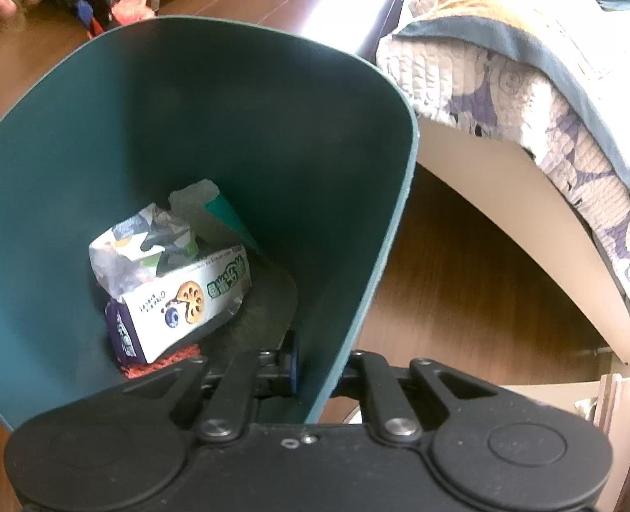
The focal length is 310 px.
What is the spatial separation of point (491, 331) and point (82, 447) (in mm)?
762

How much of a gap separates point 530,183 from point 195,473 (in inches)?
18.39

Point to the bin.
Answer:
(274, 127)

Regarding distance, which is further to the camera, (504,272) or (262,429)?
(504,272)

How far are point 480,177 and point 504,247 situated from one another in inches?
17.51

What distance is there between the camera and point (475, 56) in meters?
0.237

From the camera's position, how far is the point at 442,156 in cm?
37.7

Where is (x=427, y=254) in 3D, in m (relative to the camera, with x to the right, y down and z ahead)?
(0.223, -0.005, 0.592)

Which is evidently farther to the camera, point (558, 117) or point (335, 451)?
point (558, 117)

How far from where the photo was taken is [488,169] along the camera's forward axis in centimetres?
36.5

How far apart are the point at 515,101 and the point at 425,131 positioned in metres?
0.128

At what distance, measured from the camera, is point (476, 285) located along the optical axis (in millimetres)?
638

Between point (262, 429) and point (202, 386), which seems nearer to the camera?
point (262, 429)

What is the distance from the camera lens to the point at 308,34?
0.637 m

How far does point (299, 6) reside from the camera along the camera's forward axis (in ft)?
2.185

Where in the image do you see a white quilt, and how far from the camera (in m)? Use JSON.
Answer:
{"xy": [525, 118], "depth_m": 0.231}

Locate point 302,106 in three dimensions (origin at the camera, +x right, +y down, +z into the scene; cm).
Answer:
(-0.6, -7.5, 14.4)

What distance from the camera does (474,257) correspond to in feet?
2.153

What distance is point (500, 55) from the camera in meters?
0.223
